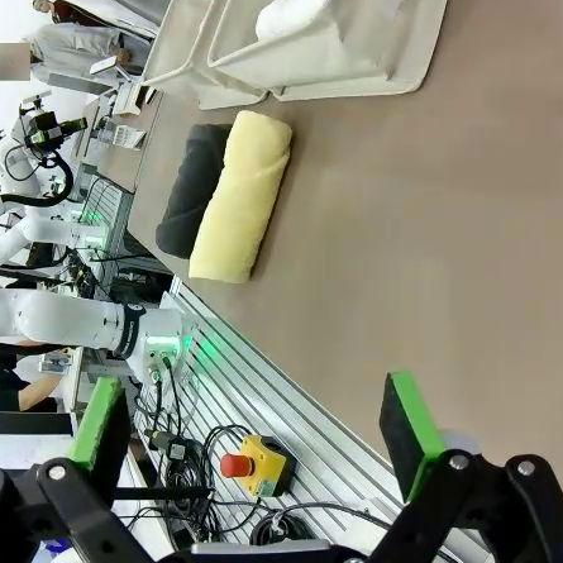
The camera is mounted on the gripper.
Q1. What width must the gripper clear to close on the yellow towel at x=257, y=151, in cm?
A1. I'd estimate 7.2 cm.

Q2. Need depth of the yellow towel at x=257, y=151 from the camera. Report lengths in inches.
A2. That's 21.3 in.

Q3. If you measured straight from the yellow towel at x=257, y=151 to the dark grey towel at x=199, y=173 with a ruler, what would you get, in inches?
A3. Just about 6.3 in.

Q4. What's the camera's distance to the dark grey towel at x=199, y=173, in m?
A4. Maybe 0.675 m.

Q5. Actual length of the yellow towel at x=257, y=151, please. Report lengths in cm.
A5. 20.8 cm.

